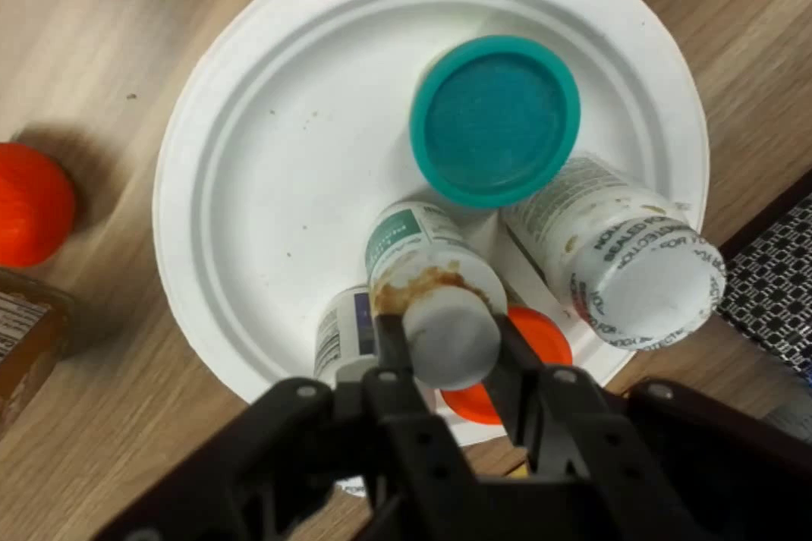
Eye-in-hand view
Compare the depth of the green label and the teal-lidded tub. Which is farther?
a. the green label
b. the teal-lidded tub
a
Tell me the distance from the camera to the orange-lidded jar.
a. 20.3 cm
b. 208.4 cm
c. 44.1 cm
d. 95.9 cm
a
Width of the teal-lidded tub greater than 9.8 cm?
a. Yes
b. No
b
